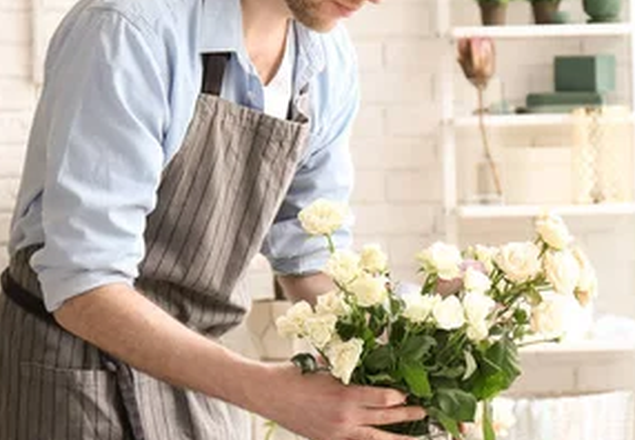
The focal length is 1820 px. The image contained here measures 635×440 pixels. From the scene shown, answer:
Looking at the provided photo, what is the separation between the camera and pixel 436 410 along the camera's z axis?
1.88m

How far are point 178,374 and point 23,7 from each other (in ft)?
9.57

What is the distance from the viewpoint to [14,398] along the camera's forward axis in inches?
91.5

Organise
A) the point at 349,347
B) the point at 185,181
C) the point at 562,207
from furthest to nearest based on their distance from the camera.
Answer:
the point at 562,207
the point at 185,181
the point at 349,347

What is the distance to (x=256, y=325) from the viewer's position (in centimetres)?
474

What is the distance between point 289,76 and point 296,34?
0.06 metres

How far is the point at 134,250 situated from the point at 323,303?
1.23 feet

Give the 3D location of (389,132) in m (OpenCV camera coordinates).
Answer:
(0.19, -0.24, 4.90)

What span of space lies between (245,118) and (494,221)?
2601 millimetres

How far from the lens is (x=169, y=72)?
2.26 metres

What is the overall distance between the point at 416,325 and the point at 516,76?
311cm

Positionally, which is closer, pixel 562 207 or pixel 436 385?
pixel 436 385

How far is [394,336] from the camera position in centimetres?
189

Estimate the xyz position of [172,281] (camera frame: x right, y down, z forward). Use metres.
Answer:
(-0.19, 0.08, 2.39)

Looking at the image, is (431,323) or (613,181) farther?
(613,181)

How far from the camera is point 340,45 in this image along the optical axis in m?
2.60

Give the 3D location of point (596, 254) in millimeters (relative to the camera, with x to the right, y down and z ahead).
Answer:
(757, 93, 4917)

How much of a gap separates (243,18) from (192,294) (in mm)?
370

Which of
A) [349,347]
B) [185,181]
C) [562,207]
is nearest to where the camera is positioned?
[349,347]

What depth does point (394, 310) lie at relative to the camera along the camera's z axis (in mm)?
1887

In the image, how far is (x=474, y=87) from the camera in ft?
16.0

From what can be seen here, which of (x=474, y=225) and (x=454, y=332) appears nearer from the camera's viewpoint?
(x=454, y=332)

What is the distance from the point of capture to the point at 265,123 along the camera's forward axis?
2.38 meters
